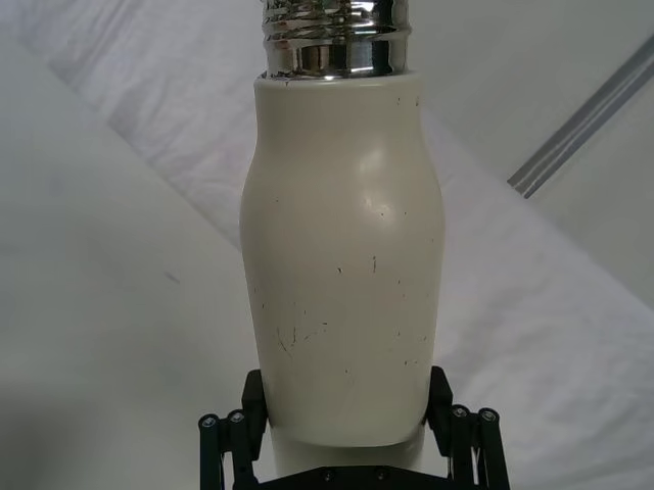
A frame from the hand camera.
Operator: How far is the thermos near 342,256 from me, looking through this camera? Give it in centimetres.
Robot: 10.9 cm.
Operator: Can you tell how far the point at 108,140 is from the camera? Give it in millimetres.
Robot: I'd estimate 563 mm.
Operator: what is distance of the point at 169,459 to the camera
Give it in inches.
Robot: The depth is 9.8 in.
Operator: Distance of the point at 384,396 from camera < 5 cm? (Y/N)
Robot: N.
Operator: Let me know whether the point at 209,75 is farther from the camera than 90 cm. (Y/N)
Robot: N.
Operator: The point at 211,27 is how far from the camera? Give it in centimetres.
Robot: Estimated at 56.5 cm.
